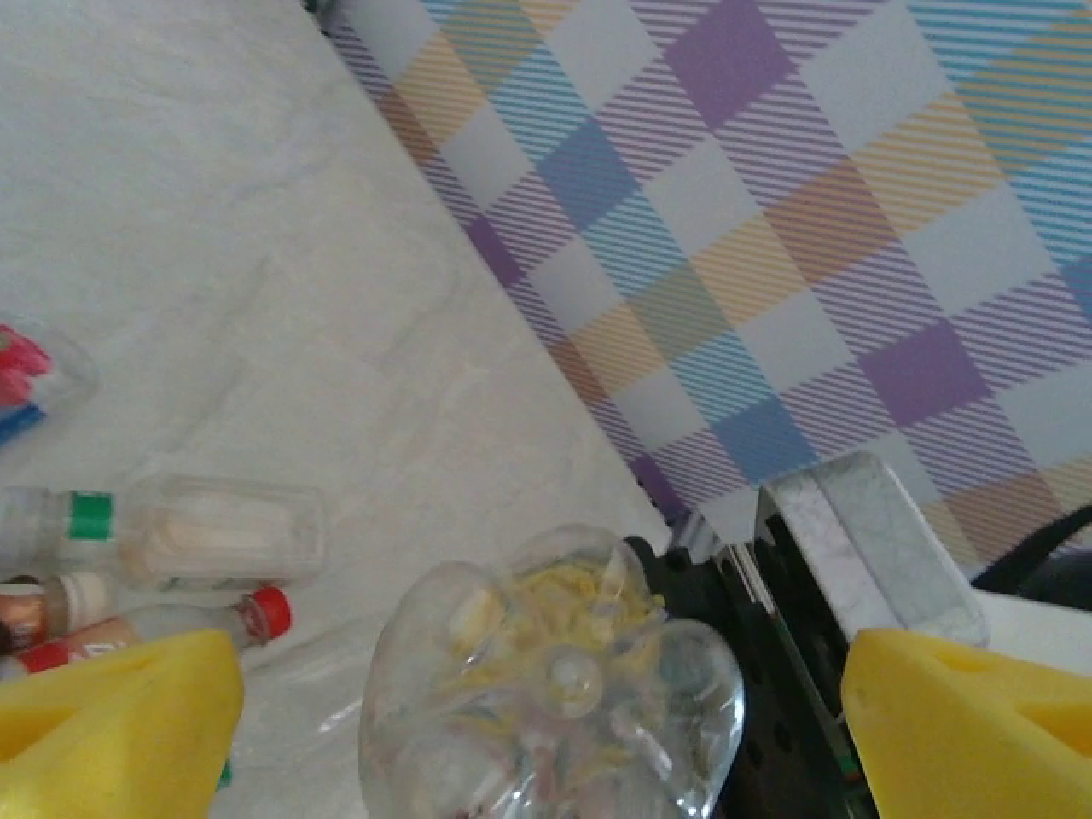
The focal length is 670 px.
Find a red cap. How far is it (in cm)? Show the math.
Location: (275, 604)
Edges: (265, 587), (284, 632)
Apparent size = sqrt((284 - 265)^2 + (632 - 587)^2) = 49 px
Physical size: about 2.9 cm
Distance = focal length * physical size / apparent size = 670 * 2.9 / 49 = 39.7 cm
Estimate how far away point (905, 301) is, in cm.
62.2
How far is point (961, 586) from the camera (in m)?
0.12
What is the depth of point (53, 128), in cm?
45.0
